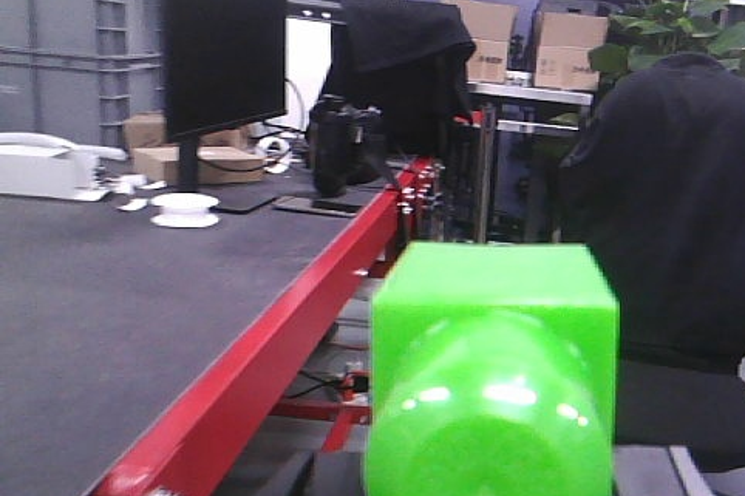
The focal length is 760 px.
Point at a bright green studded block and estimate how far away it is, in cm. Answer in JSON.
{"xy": [496, 339], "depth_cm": 9.1}
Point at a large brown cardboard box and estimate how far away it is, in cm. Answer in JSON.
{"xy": [156, 163], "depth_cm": 163.0}
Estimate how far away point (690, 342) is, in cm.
193.6
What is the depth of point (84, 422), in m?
0.696
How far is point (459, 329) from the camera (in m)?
0.094
